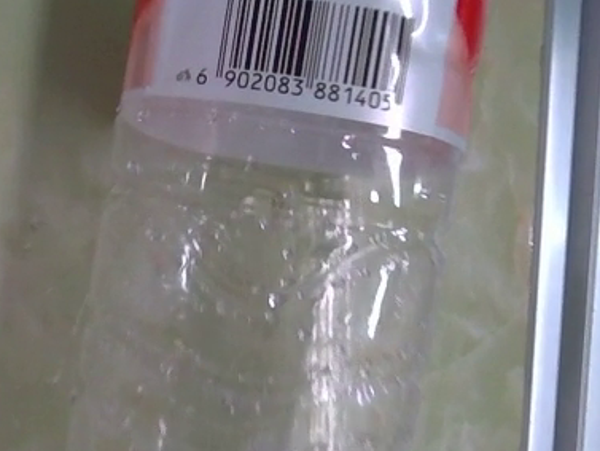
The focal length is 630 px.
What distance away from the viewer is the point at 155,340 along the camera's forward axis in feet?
0.479

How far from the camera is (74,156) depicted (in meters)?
0.142

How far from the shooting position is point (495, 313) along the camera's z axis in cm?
17.9

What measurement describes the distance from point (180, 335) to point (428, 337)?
0.068 m

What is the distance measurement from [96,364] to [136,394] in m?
0.012

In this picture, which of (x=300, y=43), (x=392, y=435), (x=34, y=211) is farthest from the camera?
(x=392, y=435)

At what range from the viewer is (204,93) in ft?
0.317

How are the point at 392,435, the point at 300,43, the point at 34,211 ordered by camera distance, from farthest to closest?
the point at 392,435
the point at 34,211
the point at 300,43

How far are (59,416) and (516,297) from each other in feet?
0.414

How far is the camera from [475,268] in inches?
6.96

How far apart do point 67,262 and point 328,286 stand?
0.062 meters

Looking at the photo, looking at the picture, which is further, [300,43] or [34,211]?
[34,211]

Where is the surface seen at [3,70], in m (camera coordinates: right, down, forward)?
(-0.067, -0.035, 0.137)

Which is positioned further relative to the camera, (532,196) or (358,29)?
(532,196)

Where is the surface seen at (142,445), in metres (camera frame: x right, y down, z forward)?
(-0.039, 0.054, 0.147)

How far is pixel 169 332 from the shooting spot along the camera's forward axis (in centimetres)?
14.6

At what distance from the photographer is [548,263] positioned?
0.185m

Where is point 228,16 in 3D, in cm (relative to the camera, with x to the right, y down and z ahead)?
(-1.1, -3.1, 9.6)

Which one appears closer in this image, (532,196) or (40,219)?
(40,219)

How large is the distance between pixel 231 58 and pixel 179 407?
8.9 cm

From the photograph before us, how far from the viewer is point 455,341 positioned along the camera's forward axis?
17.6cm

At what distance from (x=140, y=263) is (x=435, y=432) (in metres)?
0.094

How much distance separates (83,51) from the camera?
0.143 meters
